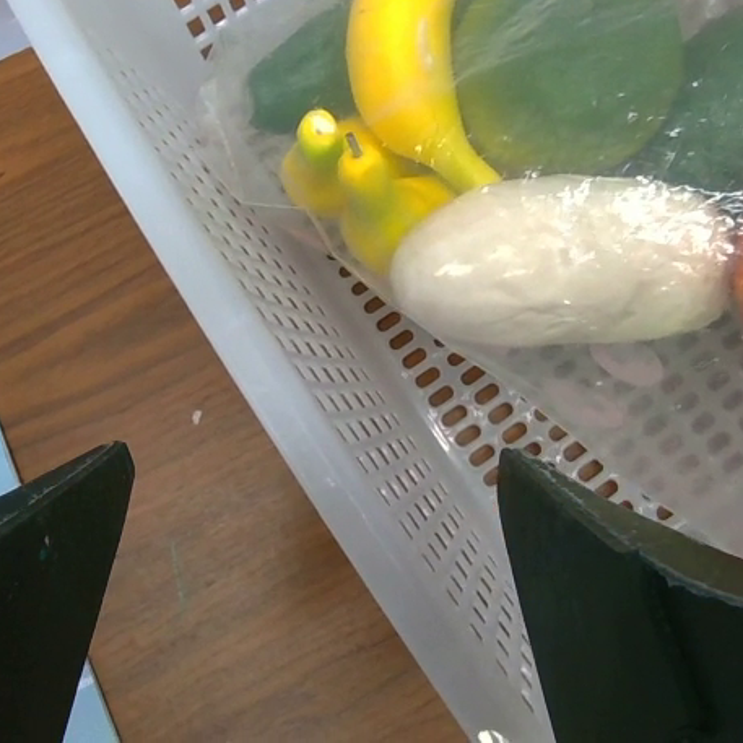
The yellow banana at pixel 399,28 within 300 mm of the fingers' ends?
A: No
B: Yes
B
How far is the food at pixel 548,259 from the end of the gripper fingers?
A: 181 mm
B: 88 mm
C: 126 mm
D: 61 mm
B
